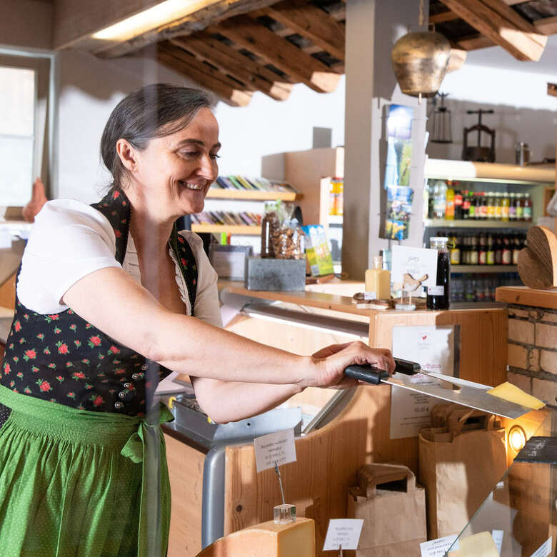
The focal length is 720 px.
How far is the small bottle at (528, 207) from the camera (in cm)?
577.3
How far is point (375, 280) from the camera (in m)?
1.986
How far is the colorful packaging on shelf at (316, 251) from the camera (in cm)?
267.4
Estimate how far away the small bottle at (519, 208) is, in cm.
571.9
